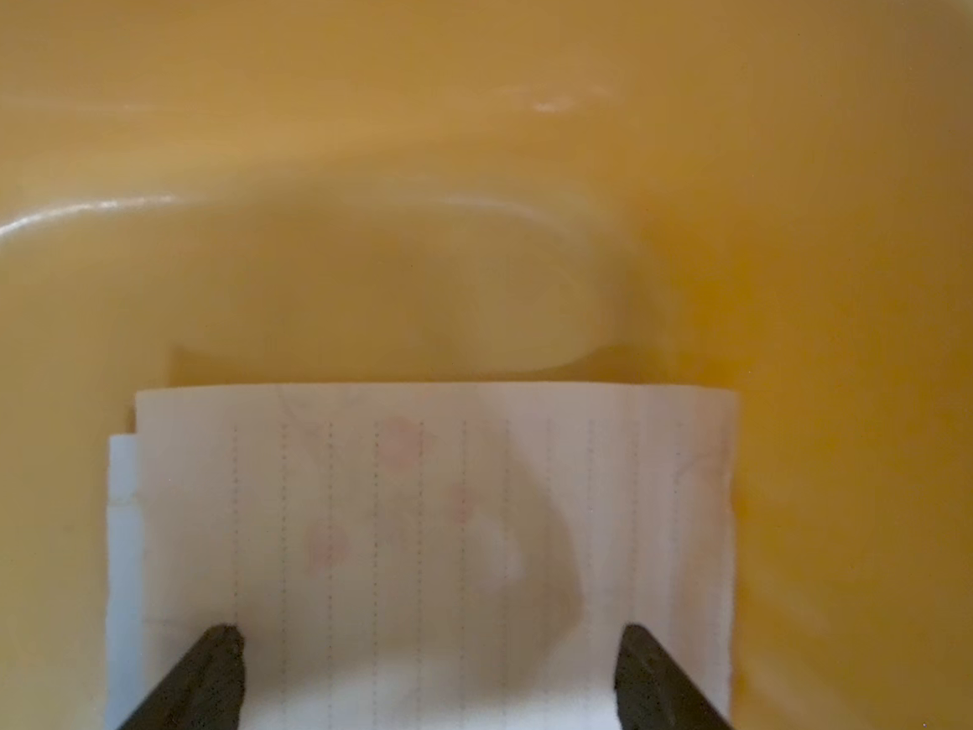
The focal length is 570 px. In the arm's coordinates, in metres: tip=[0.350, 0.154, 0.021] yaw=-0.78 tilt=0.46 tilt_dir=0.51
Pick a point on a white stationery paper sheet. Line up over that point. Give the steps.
White stationery paper sheet: pixel (429, 539)
Going straight down, the gripper lands at: (414, 635)
Offset right in the picture ~ 0.002 m
Offset up in the picture ~ 0.016 m
Picture right, in the arm's axes = (cos(yaw), sin(yaw)) = (cos(-0.78), sin(-0.78)) = (0.711, -0.703)
Picture up, in the arm's axes = (-sin(yaw), cos(yaw)) = (0.703, 0.711)
Move = offset right * picture right + offset up * picture up = 0.002 * (0.711, -0.703) + 0.016 * (0.703, 0.711) = (0.013, 0.010) m
Target = tip + move = (0.350, 0.154) + (0.013, 0.010) = (0.363, 0.164) m
Length of the move = sqrt(0.013**2 + 0.010**2) = 0.016 m
Already lined up (within 0.02 m)? 0.016 < 0.02, so yes
